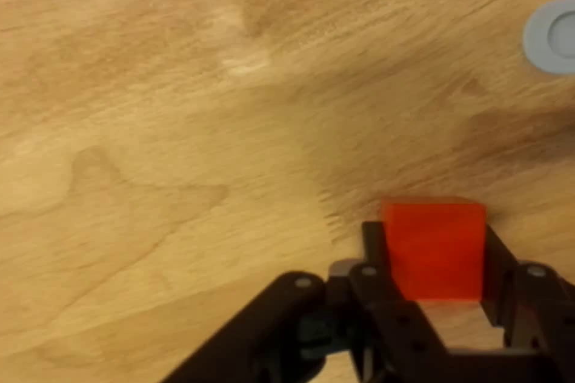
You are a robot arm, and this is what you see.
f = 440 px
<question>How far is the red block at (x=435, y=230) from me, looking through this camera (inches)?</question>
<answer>5.8</answer>
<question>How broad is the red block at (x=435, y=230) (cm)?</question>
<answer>3.1</answer>
